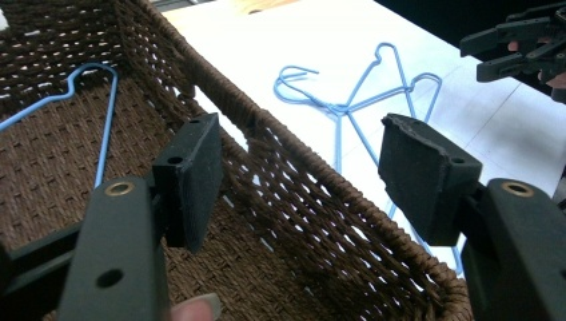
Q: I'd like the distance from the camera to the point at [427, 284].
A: 0.137 m
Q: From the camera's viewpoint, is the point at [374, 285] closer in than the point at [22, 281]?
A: no
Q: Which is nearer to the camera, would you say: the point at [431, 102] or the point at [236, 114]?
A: the point at [236, 114]
